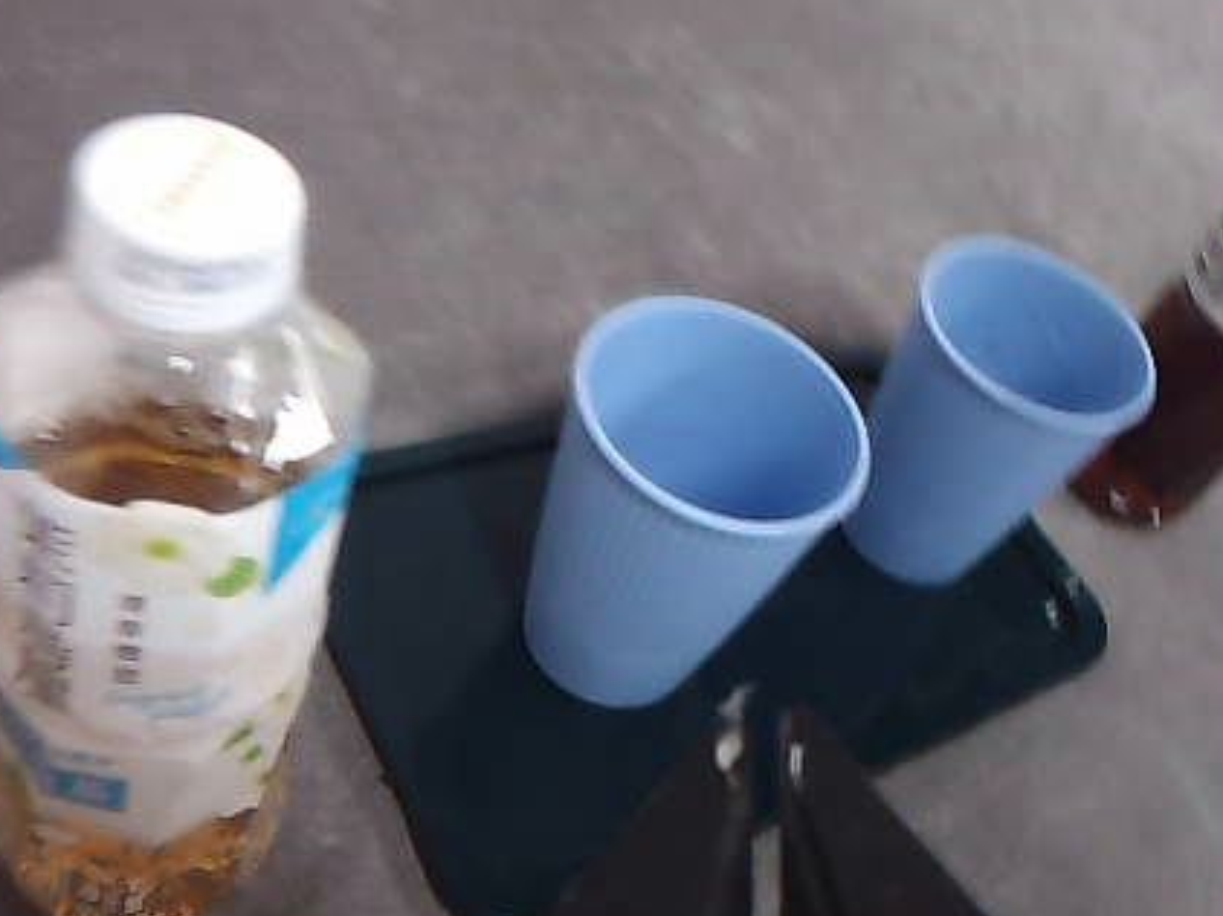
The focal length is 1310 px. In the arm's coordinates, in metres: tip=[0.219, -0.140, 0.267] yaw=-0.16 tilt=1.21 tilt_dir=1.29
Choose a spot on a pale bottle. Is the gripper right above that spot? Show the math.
Pale bottle: at (149, 526)
Spot straight below the gripper: below the image
Error right in the image ≈ -0.080 m
Error up in the image ≈ 0.072 m
Image right, in the arm's axes = (cos(yaw), sin(yaw)) = (cos(-0.16), sin(-0.16)) = (0.987, -0.159)
Image up, in the arm's axes = (-sin(yaw), cos(yaw)) = (0.159, 0.987)
Move = error right × image right + error up × image up = -0.080 × (0.987, -0.159) + 0.072 × (0.159, 0.987) = (-0.068, 0.084) m
New position = tip + move = (0.219, -0.140) + (-0.068, 0.084) = (0.151, -0.056) m
Distance to move = √((-0.068)² + 0.084²) = 0.108 m
Lined up (within 0.02 m)? 0.108 ≥ 0.02, so no
